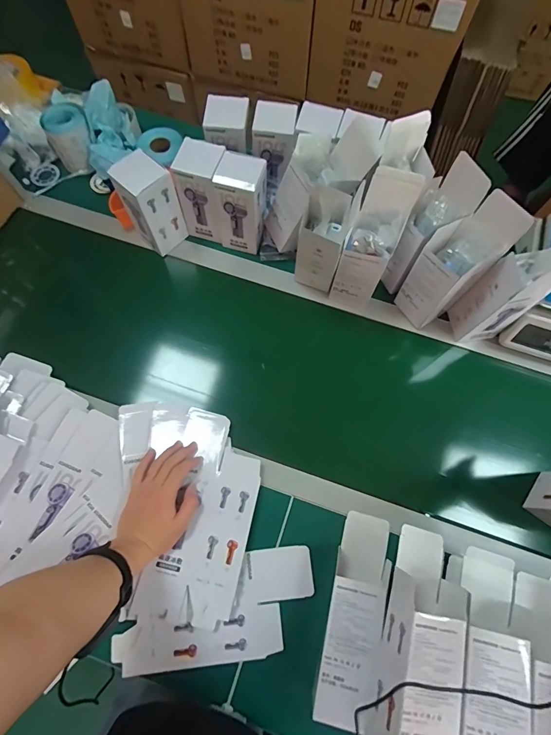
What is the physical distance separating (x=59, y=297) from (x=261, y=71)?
90.2 centimetres

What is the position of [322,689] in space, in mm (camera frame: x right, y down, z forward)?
(59, 400, 463)

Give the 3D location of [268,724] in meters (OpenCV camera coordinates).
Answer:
(-0.010, 0.482, 0.503)

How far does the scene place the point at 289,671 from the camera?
1.712ft

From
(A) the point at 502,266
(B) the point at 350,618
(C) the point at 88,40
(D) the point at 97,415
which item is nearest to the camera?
(B) the point at 350,618

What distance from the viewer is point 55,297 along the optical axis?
88.9 cm

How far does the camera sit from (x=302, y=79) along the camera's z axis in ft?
3.677

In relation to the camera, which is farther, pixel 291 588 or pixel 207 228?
pixel 207 228

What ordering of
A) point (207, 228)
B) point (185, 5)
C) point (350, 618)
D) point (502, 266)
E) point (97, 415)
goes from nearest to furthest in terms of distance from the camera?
1. point (350, 618)
2. point (502, 266)
3. point (97, 415)
4. point (207, 228)
5. point (185, 5)

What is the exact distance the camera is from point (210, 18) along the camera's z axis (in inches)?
40.43

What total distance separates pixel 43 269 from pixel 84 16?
911 mm

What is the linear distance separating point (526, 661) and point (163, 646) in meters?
0.461

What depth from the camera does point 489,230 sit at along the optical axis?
52.9cm

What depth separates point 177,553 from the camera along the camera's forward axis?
0.551m

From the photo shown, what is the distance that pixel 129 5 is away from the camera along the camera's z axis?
1.078 meters

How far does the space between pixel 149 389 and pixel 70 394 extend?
0.466 m

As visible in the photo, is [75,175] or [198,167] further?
[75,175]

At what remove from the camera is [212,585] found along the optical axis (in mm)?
540

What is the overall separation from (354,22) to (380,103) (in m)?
0.224

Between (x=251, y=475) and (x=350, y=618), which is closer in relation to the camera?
(x=350, y=618)

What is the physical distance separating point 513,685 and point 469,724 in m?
0.063

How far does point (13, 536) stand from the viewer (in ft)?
1.774

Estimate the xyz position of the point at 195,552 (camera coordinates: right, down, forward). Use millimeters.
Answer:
(-118, 274, 552)
